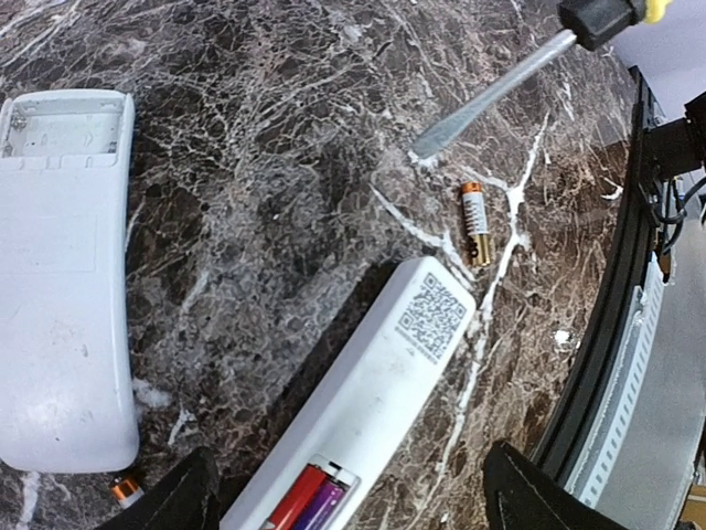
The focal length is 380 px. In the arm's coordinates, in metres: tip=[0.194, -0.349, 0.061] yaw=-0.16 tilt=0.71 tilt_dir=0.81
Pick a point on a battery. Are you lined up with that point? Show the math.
Battery: pixel (302, 491)
Going straight down, the gripper lands at: (311, 437)
Offset right in the image ≈ -0.005 m
Offset up in the image ≈ -0.020 m
Image right, in the arm's axes = (cos(yaw), sin(yaw)) = (cos(-0.16), sin(-0.16)) = (0.987, -0.159)
Image up, in the arm's axes = (-sin(yaw), cos(yaw)) = (0.159, 0.987)
Move = offset right · image right + offset up · image up = -0.005 · (0.987, -0.159) + (-0.020) · (0.159, 0.987) = (-0.008, -0.019) m
Target = tip + move = (0.194, -0.349) + (-0.008, -0.019) = (0.186, -0.368) m
Distance to move = √((-0.008)² + (-0.019)²) = 0.021 m
Lined up (within 0.02 m)? 0.021 ≥ 0.02, so no
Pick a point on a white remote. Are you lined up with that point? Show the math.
White remote: pixel (67, 407)
Going straight down, the gripper lands at: (311, 437)
Offset right in the image ≈ -0.081 m
Offset up in the image ≈ 0.012 m
Image right, in the arm's axes = (cos(yaw), sin(yaw)) = (cos(-0.16), sin(-0.16)) = (0.987, -0.159)
Image up, in the arm's axes = (-sin(yaw), cos(yaw)) = (0.159, 0.987)
Move = offset right · image right + offset up · image up = -0.081 · (0.987, -0.159) + 0.012 · (0.159, 0.987) = (-0.078, 0.025) m
Target = tip + move = (0.194, -0.349) + (-0.078, 0.025) = (0.116, -0.324) m
Distance to move = √((-0.078)² + 0.025²) = 0.082 m
Lined up (within 0.02 m)? 0.082 ≥ 0.02, so no
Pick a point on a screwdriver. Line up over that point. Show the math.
Screwdriver: pixel (591, 22)
Going straight down, the gripper lands at: (311, 437)
Offset right in the image ≈ 0.024 m
Offset up in the image ≈ 0.097 m
Image right, in the arm's axes = (cos(yaw), sin(yaw)) = (cos(-0.16), sin(-0.16)) = (0.987, -0.159)
Image up, in the arm's axes = (-sin(yaw), cos(yaw)) = (0.159, 0.987)
Move = offset right · image right + offset up · image up = 0.024 · (0.987, -0.159) + 0.097 · (0.159, 0.987) = (0.039, 0.092) m
Target = tip + move = (0.194, -0.349) + (0.039, 0.092) = (0.233, -0.257) m
Distance to move = √(0.039² + 0.092²) = 0.100 m
Lined up before moving (within 0.02 m)? 0.100 ≥ 0.02, so no
